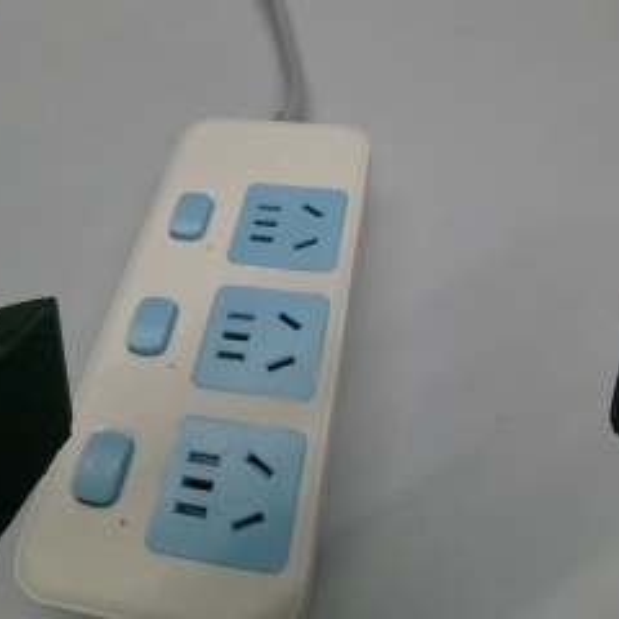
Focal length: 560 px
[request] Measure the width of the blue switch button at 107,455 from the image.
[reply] 0.012 meters
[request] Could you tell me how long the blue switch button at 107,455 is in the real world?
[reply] 0.019 meters
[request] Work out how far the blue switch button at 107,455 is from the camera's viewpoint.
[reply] 0.143 meters
